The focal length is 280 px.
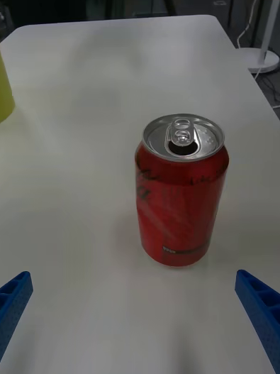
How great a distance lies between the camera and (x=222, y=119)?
0.432 m

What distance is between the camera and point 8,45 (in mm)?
759

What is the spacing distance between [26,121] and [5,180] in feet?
0.484

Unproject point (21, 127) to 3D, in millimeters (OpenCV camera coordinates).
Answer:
(-192, -96, 452)

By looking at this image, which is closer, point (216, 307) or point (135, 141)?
point (216, 307)

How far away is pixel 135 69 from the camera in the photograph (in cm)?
59.3

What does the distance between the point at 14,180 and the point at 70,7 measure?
4.406ft

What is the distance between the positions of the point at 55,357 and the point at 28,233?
0.131 meters

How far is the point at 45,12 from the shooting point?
4.256 ft

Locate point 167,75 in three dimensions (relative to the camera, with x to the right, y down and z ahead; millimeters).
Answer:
(55, -220, 562)

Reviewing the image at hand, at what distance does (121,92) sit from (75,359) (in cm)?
44.0

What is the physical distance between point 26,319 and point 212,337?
0.152 m

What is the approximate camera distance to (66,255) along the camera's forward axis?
26.9cm

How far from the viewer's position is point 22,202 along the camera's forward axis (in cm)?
32.6

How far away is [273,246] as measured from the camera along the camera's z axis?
0.867 ft

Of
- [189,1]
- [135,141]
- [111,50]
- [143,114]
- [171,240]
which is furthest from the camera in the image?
[189,1]

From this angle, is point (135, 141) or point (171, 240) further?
point (135, 141)

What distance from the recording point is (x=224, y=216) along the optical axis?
0.294 metres

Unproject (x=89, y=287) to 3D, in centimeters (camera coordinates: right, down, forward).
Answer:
(-4.5, 9.0, 24.3)

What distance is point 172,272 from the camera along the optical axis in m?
0.249

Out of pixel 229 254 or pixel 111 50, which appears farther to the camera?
pixel 111 50

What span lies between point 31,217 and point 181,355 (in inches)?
8.19

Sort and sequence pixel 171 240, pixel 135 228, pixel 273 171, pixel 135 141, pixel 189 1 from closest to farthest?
1. pixel 171 240
2. pixel 135 228
3. pixel 273 171
4. pixel 135 141
5. pixel 189 1
